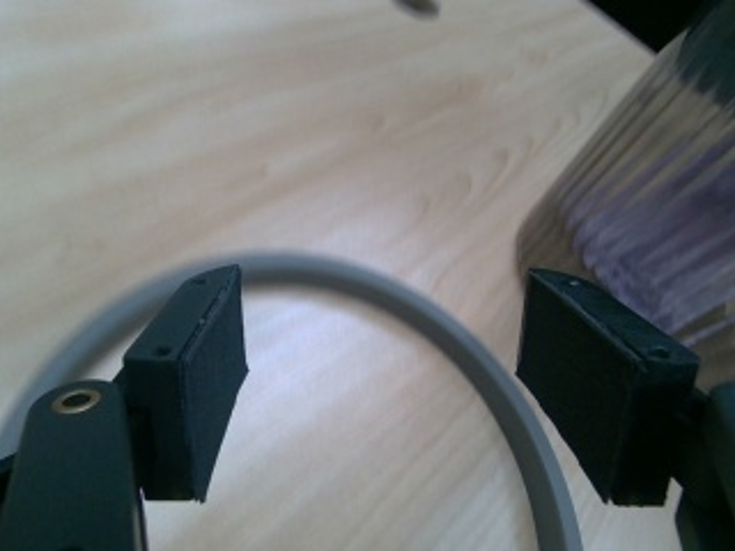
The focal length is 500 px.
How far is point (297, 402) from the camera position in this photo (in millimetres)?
200

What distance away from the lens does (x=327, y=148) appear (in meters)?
0.29

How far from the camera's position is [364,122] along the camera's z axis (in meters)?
0.31

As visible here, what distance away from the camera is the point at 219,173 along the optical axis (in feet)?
0.82

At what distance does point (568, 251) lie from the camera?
10.47 inches

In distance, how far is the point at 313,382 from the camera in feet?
0.68

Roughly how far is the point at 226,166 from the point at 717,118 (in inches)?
8.49

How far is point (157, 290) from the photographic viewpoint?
0.20 metres

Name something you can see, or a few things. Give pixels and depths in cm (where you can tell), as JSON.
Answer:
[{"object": "bin", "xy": [701, 196], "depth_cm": 20.9}, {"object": "ring", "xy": [451, 334]}]

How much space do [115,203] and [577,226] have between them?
226 mm

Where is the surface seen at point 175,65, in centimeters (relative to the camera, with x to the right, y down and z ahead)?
(-11.2, -12.3, 28.3)

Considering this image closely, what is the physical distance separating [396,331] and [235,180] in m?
0.11

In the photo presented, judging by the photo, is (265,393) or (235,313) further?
(265,393)

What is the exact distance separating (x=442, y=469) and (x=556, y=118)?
30.7cm

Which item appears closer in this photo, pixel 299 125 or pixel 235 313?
pixel 235 313

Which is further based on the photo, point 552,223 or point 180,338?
point 552,223

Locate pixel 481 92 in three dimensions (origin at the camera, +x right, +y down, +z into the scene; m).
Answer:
(0.086, -0.139, 0.384)

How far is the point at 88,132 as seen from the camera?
0.24 m
